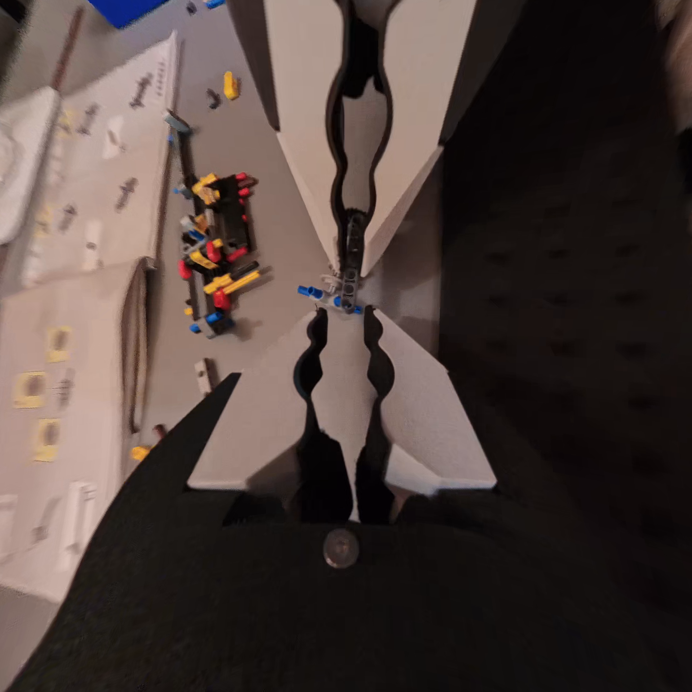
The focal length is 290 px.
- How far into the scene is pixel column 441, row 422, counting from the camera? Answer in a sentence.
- It's roughly 0.079 m from the lens.
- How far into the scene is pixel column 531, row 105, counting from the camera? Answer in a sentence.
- It's roughly 0.149 m from the lens.
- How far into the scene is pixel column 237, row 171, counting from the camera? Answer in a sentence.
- It's roughly 0.242 m from the lens.
